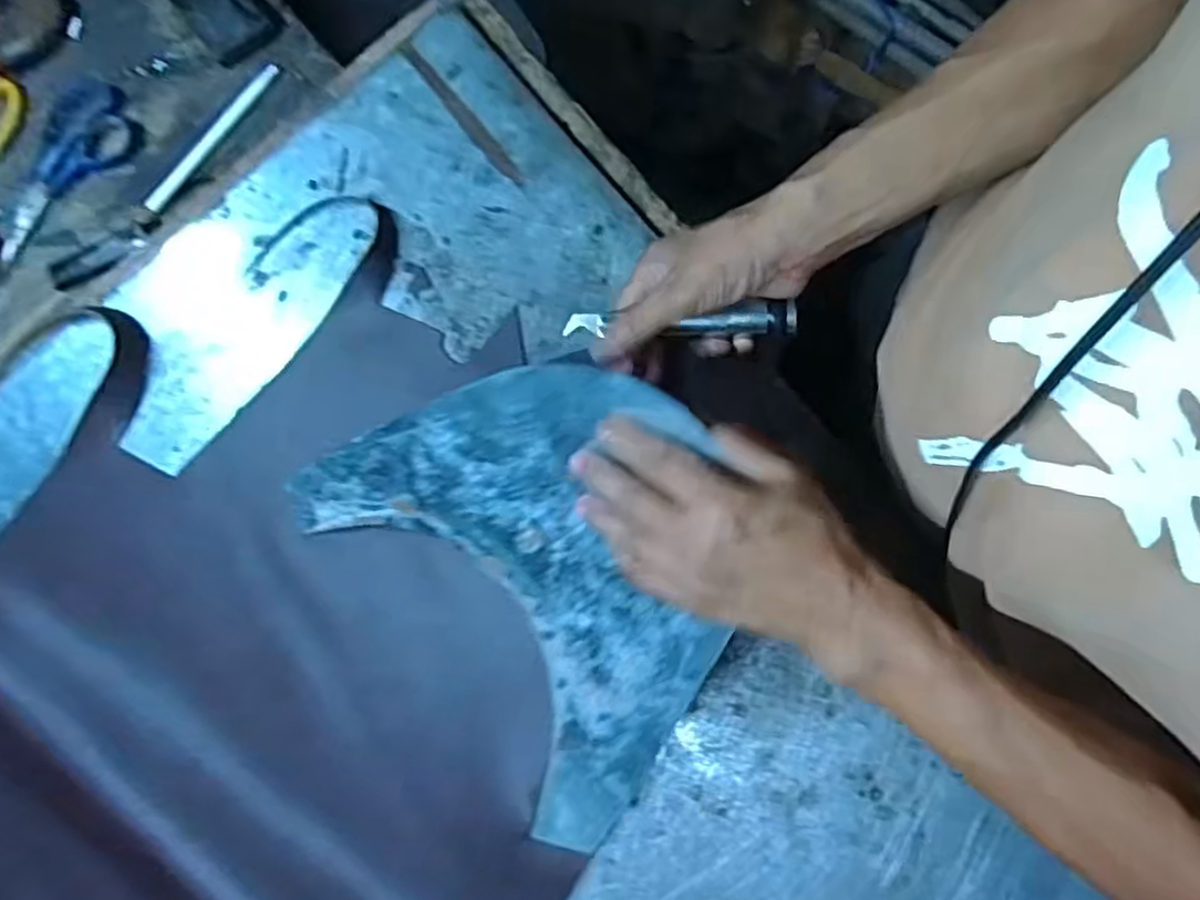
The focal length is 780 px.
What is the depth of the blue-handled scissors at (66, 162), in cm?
60.1
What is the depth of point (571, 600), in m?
0.438
